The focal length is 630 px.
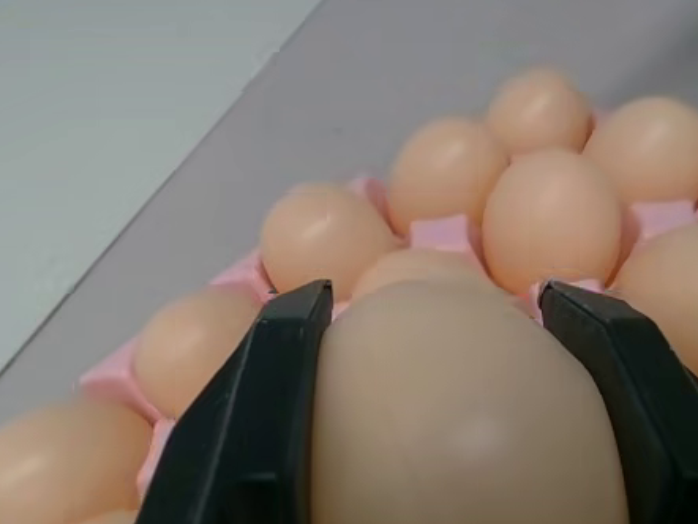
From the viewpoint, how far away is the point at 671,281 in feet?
0.458

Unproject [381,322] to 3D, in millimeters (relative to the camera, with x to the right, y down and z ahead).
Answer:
(4, 8, 80)

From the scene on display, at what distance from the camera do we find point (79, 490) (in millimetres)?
146

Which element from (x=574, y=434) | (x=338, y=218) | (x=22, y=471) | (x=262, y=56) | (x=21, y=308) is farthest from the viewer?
(x=262, y=56)

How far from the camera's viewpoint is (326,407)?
0.073 meters

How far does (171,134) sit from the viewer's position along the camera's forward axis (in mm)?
362

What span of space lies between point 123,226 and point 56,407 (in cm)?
15.0

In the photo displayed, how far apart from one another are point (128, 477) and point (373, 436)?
0.339 ft

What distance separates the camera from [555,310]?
10.0 cm

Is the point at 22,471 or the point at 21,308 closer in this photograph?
the point at 22,471

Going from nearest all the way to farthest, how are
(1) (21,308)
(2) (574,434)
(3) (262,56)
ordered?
1. (2) (574,434)
2. (1) (21,308)
3. (3) (262,56)

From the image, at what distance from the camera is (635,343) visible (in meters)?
0.073

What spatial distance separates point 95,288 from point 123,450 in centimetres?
13.1

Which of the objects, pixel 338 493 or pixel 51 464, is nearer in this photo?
pixel 338 493

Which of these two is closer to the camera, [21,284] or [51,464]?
[51,464]

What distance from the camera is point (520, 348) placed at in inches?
2.93

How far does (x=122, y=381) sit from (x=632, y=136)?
6.63 inches

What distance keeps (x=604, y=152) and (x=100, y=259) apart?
0.706 feet

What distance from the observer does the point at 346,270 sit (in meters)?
0.180

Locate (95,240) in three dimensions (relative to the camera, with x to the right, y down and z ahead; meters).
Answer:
(-0.118, -0.010, 0.296)

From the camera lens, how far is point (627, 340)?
2.90 inches

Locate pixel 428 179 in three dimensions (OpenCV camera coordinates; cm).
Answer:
(2.6, -2.7, 19.9)

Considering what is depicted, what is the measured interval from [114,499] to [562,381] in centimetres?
11.5
